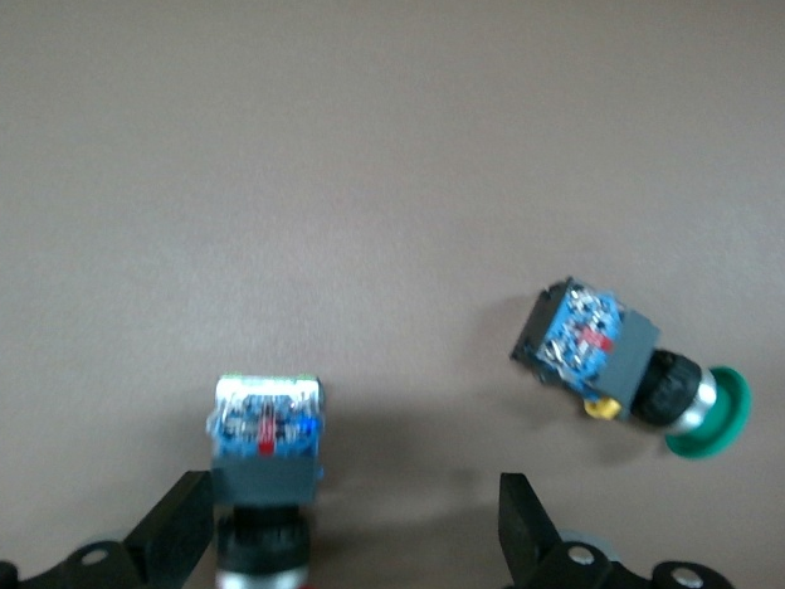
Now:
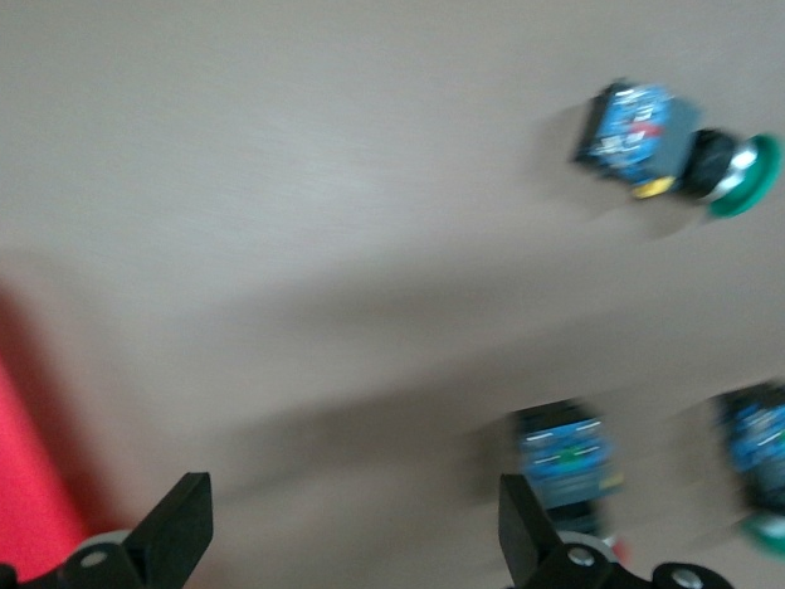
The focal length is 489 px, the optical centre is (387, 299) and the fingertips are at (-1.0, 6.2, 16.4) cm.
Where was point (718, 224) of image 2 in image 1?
[681, 465]
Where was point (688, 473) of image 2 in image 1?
out of view
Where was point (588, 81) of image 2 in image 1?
[537, 273]
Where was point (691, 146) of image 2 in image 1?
[646, 367]
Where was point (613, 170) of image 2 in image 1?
[558, 378]
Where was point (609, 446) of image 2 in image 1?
out of view
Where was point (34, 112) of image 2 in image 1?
out of view
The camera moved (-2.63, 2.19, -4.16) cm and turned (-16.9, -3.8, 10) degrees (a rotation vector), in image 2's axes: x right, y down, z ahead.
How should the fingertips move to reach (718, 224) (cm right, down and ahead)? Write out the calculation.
In image 1: (681, 465)
Lens distortion: small
Without the rotation = (681, 465) rotated by (16.9, 3.8, -10) degrees = (726, 264)
Parallax in y = 264 − 224 = 40 px
Pixels from centre = 264 − 299 = -35 px
Depth = (focal length × move down − pixels from centre × move ahead) / parallax = (489 × 2.19 − (-35) × (-4.16)) / 40 = (1070.91 − 145.6) / 40 = 925.31 / 40 = 23.1 cm
Right of the camera ≈ 15.8 cm
Down from the camera ≈ -3.6 cm
From the fingertips = (right, down, depth) − fingertips = (15.8, -3.6, 23.1) − (-1.0, 6.2, 16.4) = (16.8, -9.8, 6.7) cm
Is that point where the fingertips would close? no
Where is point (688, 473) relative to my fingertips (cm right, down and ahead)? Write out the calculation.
In image 1: out of view, so can't triangulate
Estimated depth ≈ 25.3 cm
Right of the camera ≈ 15.8 cm
Down from the camera ≈ 9.1 cm
From the fingertips = (right, down, depth) − fingertips = (15.8, 9.1, 25.3) − (-1.0, 6.2, 16.4) = (16.8, 2.9, 8.9) cm
Is that point where the fingertips would close? no
